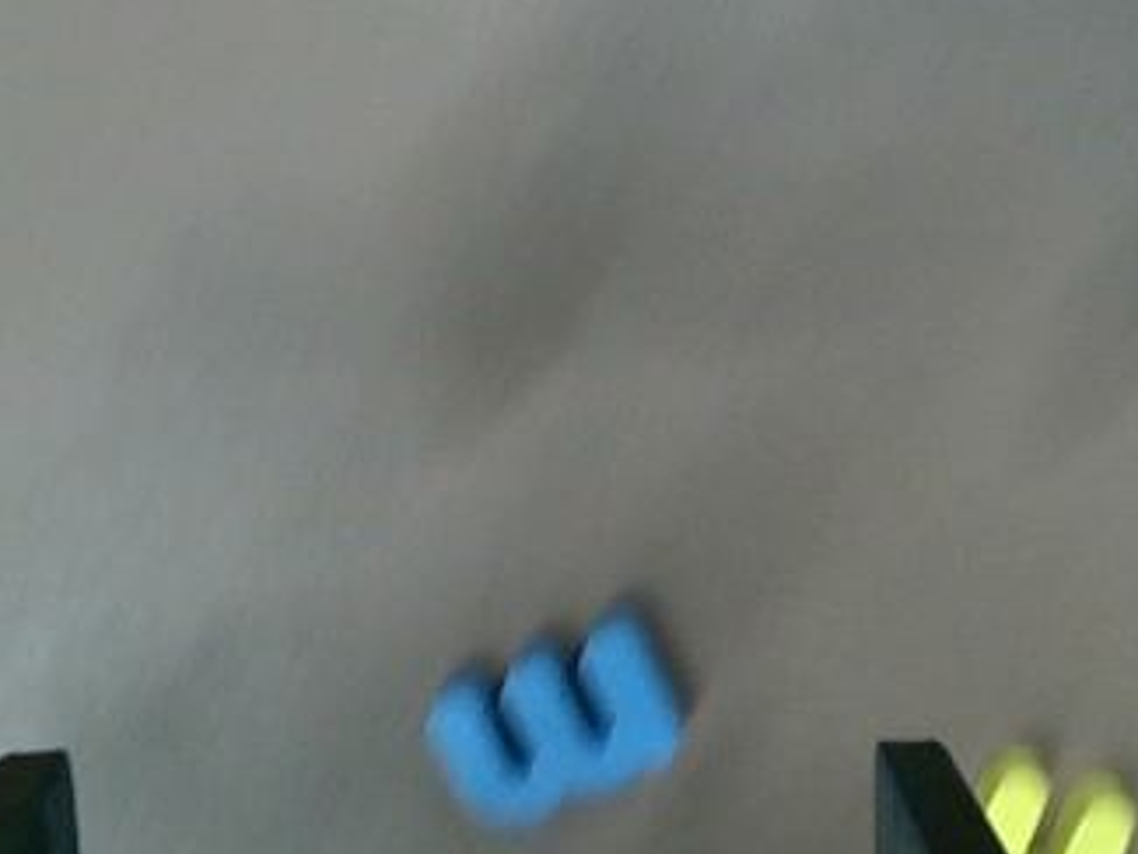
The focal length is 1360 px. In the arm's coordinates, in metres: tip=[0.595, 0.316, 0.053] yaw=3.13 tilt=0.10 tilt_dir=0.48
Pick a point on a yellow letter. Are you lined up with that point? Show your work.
Yellow letter: at (1087, 841)
Going straight down, the gripper lands at: (527, 584)
Gap right in the picture ≈ 0.089 m
Gap up in the picture ≈ -0.039 m
Picture right, in the arm's axes = (cos(yaw), sin(yaw)) = (cos(3.13), sin(3.13)) = (-1.000, 0.012)
Picture up, in the arm's axes = (-sin(yaw), cos(yaw)) = (-0.012, -1.000)
Move = gap right × picture right + gap up × picture up = 0.089 × (-1.000, 0.012) + (-0.039) × (-0.012, -1.000) = (-0.089, 0.040) m
New position = tip + move = (0.595, 0.316) + (-0.089, 0.040) = (0.506, 0.356) m
Length of the move = √((-0.089)² + 0.040²) = 0.098 m
Lined up (within 0.02 m)? 0.098 ≥ 0.02, so no
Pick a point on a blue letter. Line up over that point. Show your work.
Blue letter: at (551, 719)
Going straight down, the gripper lands at: (527, 584)
Gap right in the picture ≈ 0.005 m
Gap up in the picture ≈ -0.019 m
Picture right, in the arm's axes = (cos(yaw), sin(yaw)) = (cos(3.13), sin(3.13)) = (-1.000, 0.012)
Picture up, in the arm's axes = (-sin(yaw), cos(yaw)) = (-0.012, -1.000)
Move = gap right × picture right + gap up × picture up = 0.005 × (-1.000, 0.012) + (-0.019) × (-0.012, -1.000) = (-0.005, 0.019) m
New position = tip + move = (0.595, 0.316) + (-0.005, 0.019) = (0.590, 0.335) m
Length of the move = √((-0.005)² + 0.019²) = 0.01965 m
Lined up before the move (within 0.02 m)? 0.01965 < 0.02, so yes
